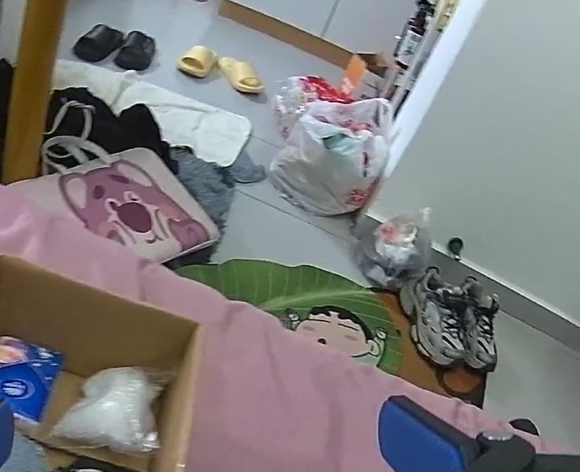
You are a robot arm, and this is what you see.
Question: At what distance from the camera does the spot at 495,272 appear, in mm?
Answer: Approximately 1526 millimetres.

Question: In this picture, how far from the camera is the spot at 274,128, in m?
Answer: I'd say 1.783 metres.

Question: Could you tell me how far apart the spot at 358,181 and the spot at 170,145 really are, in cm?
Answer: Just about 50.8 centimetres.

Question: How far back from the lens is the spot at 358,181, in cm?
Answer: I'd say 142.6 centimetres.

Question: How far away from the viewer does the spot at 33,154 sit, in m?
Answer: I'd say 1.008 metres.

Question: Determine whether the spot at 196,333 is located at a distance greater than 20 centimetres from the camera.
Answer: yes

